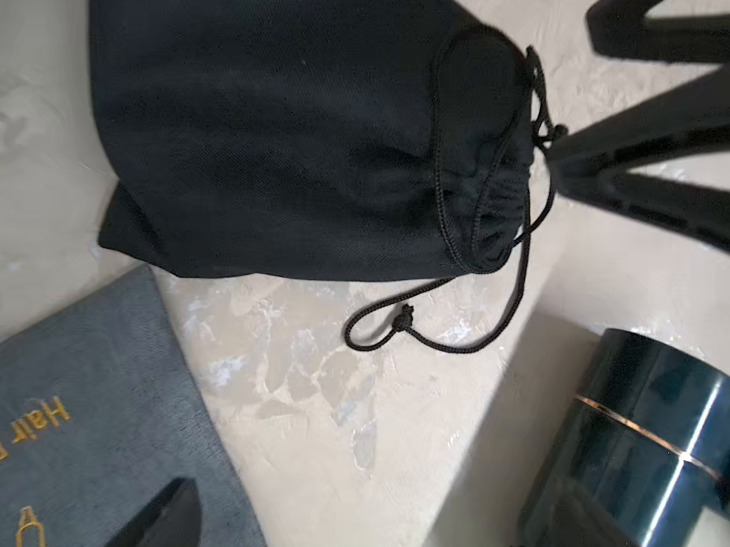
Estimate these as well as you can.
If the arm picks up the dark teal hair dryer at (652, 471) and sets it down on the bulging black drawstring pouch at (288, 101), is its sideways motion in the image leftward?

yes

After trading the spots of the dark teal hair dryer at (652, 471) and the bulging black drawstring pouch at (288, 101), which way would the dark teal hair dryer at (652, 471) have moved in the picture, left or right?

left

